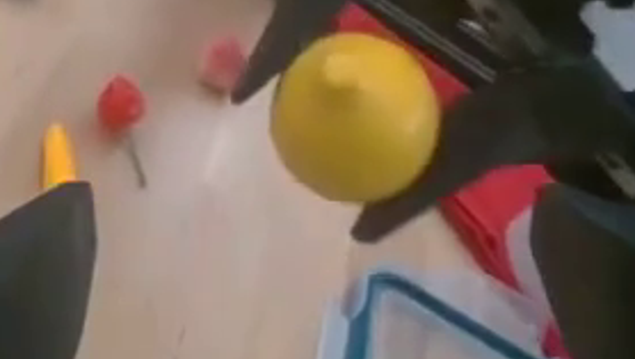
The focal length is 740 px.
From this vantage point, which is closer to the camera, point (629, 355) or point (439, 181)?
point (629, 355)

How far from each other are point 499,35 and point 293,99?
0.275 ft

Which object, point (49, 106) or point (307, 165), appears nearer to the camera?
point (307, 165)

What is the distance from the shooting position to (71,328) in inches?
3.50

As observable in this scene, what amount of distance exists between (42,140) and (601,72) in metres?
0.24

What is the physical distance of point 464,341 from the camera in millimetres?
429

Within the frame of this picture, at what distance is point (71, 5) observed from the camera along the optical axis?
1.346 feet

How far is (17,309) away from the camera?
71mm

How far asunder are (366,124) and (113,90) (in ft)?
0.70

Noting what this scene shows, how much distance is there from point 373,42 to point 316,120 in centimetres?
2.7

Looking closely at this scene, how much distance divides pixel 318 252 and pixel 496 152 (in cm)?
20.0

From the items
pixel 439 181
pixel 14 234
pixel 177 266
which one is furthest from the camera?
pixel 177 266

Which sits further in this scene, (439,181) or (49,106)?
(49,106)

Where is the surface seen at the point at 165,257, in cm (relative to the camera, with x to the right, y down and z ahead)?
(-7.2, 3.6, 34.9)

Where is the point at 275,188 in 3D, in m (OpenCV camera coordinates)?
(-0.025, 0.004, 0.421)

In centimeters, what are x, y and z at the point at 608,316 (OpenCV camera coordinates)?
(3.1, 1.4, 8.5)

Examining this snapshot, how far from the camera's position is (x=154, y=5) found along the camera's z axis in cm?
45.3

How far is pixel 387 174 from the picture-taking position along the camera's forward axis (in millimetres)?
189

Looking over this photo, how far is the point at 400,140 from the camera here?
0.19 metres

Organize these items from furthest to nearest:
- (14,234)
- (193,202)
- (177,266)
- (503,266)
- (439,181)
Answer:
(503,266) > (193,202) > (177,266) > (439,181) > (14,234)

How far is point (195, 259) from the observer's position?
1.176 ft

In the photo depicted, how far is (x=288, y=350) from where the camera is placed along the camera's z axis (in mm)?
359

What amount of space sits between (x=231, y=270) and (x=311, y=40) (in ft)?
0.61
